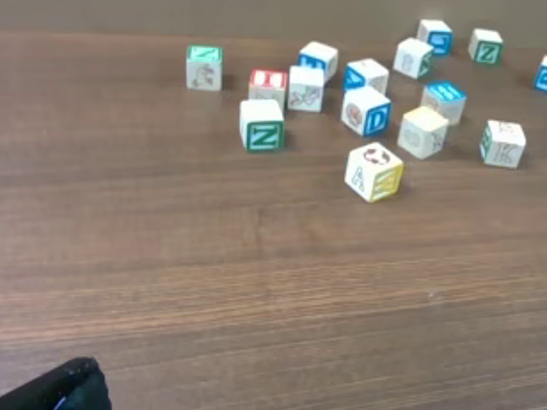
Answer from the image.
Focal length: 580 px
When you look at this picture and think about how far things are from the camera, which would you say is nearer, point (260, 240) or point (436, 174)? Point (260, 240).
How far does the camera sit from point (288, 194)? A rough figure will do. 44 centimetres.
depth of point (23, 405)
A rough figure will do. 8 centimetres.
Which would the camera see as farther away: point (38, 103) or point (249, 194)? Point (38, 103).
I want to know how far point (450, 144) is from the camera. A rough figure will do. 50 centimetres.
